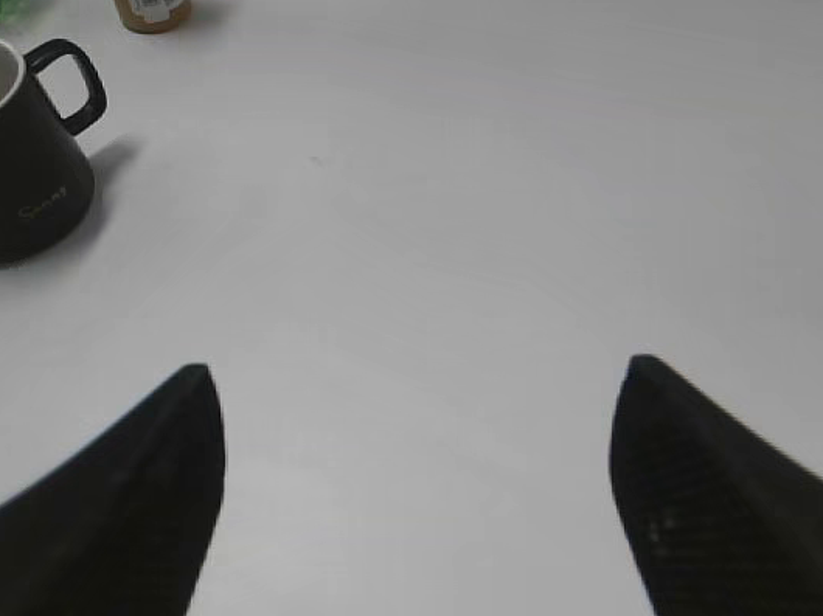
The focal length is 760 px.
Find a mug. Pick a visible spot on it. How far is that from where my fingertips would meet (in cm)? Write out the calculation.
Where the fingertips would meet: at (422, 424), depth: about 12.1 cm
Mug: at (11, 173), depth: about 37.0 cm
Ahead = object depth - fingertip depth = 37.0 - 12.1 = 24.9 cm
Right of the fingertips: about -20.0 cm
Down from the fingertips: about -7.0 cm
Total distance = sqrt(ahead^2 + right^2 + down^2) = sqrt(24.9^2 + (-20.0)^2 + (-7.0)^2) = 32.7 cm
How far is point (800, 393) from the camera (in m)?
0.355
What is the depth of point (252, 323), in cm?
38.3
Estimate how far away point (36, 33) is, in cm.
54.4
